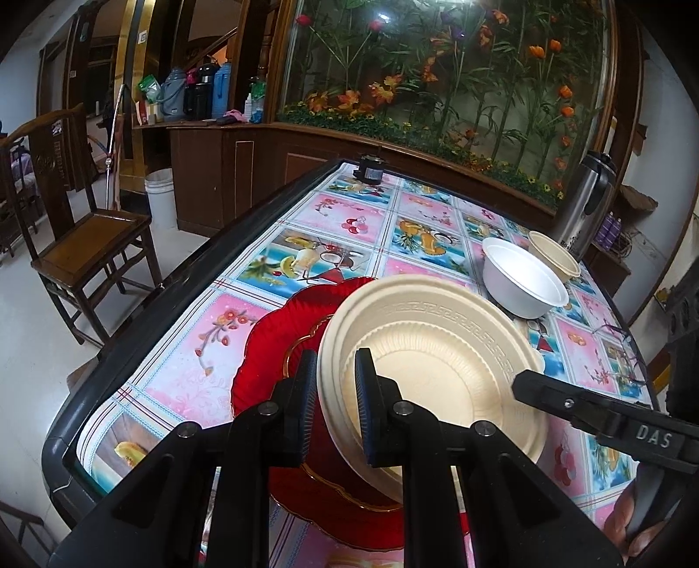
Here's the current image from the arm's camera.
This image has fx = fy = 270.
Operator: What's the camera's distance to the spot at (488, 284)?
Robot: About 313 mm.
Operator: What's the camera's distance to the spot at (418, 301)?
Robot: About 177 mm.
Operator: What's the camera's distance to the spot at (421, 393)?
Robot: About 154 mm.
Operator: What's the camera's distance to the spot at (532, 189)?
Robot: About 1126 mm.
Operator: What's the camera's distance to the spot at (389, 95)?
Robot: About 1055 mm.
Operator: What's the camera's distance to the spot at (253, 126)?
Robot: About 1189 mm.
